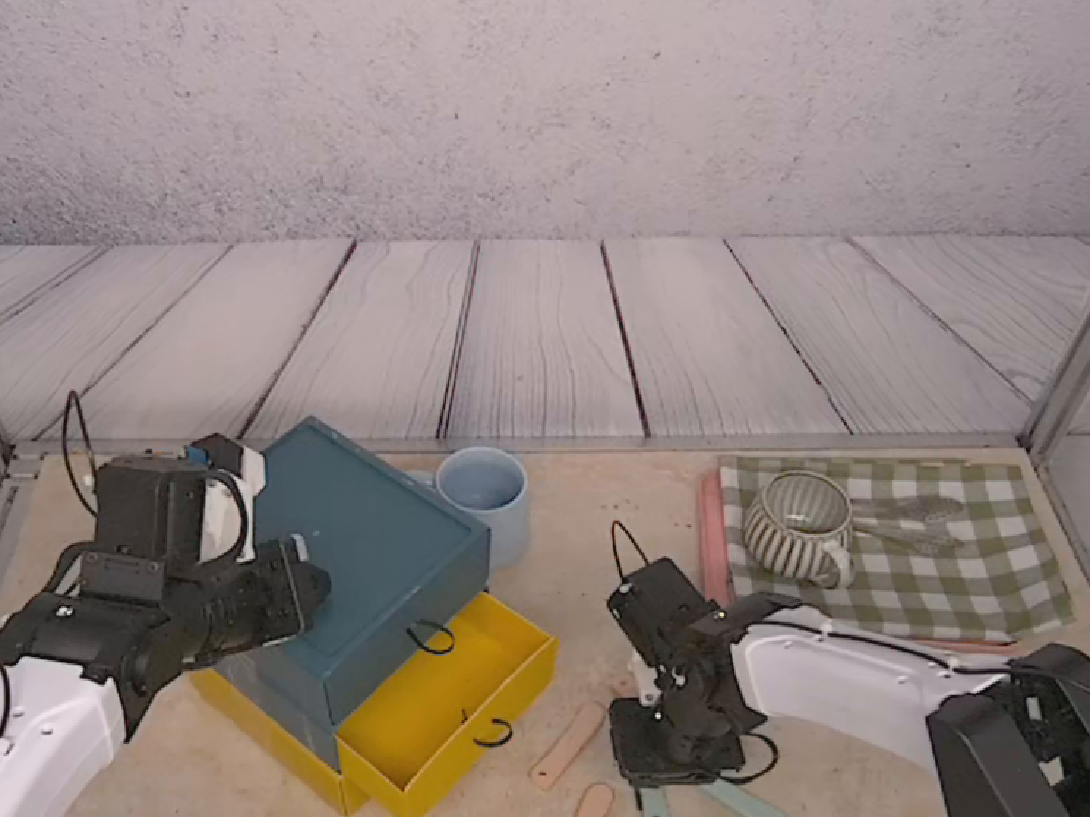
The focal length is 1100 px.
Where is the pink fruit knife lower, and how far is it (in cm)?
(591, 813), 94.1 cm
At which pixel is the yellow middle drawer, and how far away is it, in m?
(441, 731), 0.843 m
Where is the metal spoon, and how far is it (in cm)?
(934, 526), 115.3 cm
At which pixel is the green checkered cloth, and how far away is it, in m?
(945, 546), 1.112 m
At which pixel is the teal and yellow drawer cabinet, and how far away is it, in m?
(382, 697), 0.867 m
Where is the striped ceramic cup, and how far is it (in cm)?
(799, 523), 114.4 cm
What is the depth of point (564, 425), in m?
1.258
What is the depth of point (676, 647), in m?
0.752
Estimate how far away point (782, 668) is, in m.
0.669
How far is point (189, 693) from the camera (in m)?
1.016
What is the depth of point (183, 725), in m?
1.012
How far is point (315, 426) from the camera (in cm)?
94.4
